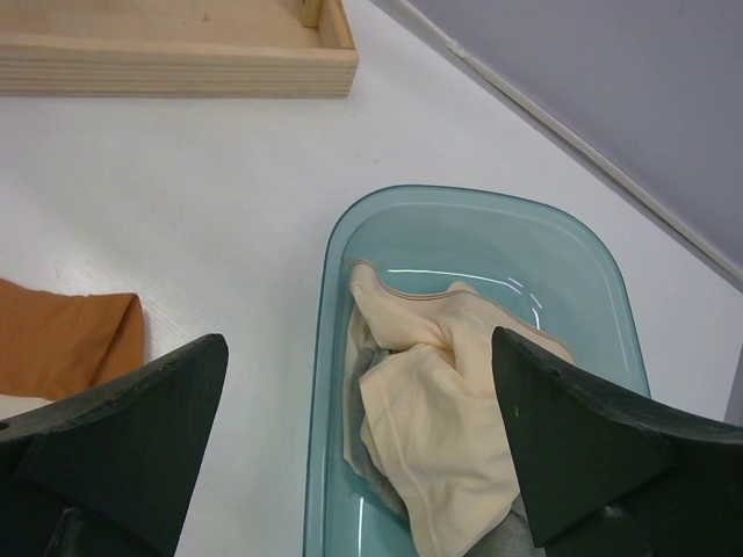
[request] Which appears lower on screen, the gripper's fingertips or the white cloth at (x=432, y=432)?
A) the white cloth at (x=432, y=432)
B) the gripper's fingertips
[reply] A
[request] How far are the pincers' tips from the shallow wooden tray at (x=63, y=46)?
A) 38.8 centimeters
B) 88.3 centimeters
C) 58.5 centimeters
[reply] A
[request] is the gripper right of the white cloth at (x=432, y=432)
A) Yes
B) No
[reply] B
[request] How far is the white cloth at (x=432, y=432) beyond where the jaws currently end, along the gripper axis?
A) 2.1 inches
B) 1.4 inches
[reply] B
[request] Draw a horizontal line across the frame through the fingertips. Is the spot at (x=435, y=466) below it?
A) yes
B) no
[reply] A
